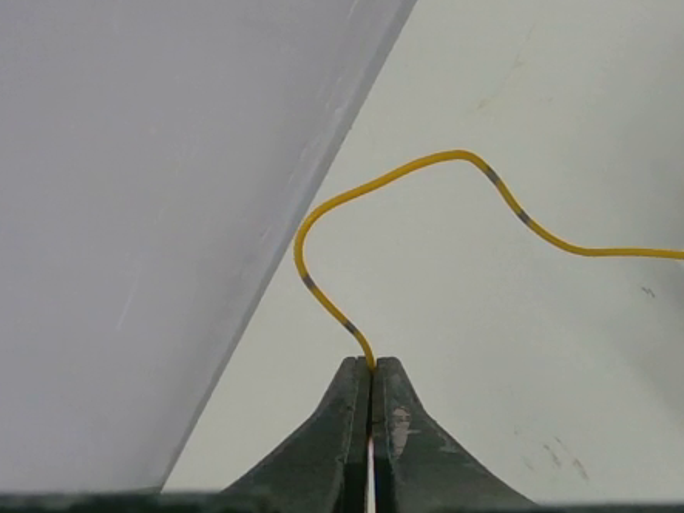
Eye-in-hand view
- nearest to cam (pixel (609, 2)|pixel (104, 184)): pixel (609, 2)
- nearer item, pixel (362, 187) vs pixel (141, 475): pixel (362, 187)
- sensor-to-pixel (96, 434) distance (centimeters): 54
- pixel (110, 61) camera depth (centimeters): 37
